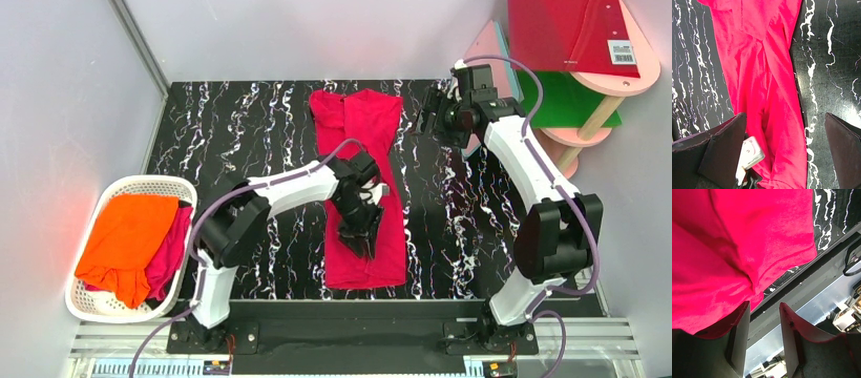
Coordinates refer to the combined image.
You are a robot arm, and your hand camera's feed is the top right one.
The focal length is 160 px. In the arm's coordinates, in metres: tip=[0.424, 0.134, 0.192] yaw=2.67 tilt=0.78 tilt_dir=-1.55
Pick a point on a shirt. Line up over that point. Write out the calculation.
Shirt: at (765, 78)
Where the gripper would land: (824, 89)
Error right in the image ≈ -0.132 m
Error up in the image ≈ 0.018 m
Image right, in the arm's axes = (cos(yaw), sin(yaw)) = (cos(2.67), sin(2.67)) = (-0.891, 0.454)
Image up, in the arm's axes = (-sin(yaw), cos(yaw)) = (-0.454, -0.891)
Move = error right × image right + error up × image up = -0.132 × (-0.891, 0.454) + 0.018 × (-0.454, -0.891) = (0.109, -0.076) m
New position = tip + move = (0.424, 0.134) + (0.109, -0.076) = (0.533, 0.058) m
Length of the move = √(0.109² + (-0.076)²) = 0.133 m
Lined up already (within 0.02 m)? 0.133 ≥ 0.02, so no
